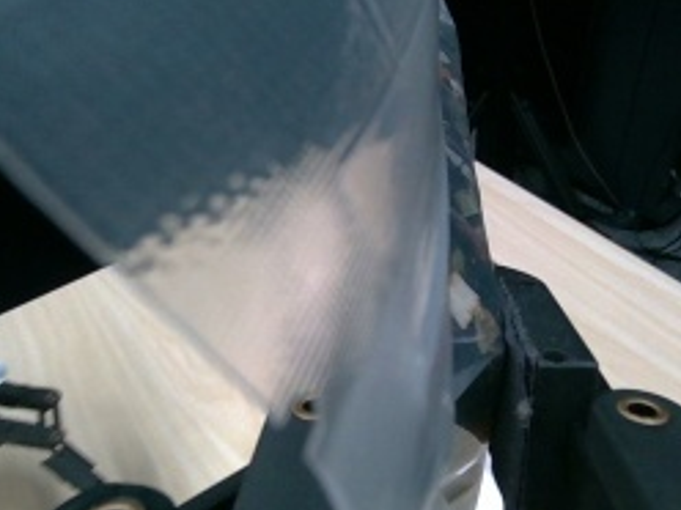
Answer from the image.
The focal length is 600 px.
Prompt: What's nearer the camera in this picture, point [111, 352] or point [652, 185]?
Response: point [111, 352]

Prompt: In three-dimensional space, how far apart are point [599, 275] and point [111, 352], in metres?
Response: roughly 0.41 m

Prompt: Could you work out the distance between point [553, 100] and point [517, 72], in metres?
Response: roughly 0.12 m

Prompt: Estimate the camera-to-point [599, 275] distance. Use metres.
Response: roughly 0.50 m

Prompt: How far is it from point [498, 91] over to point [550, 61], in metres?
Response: roughly 0.14 m

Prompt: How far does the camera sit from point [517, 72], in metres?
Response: roughly 1.44 m

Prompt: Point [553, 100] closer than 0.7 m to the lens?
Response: no

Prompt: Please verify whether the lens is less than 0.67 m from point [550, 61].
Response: no

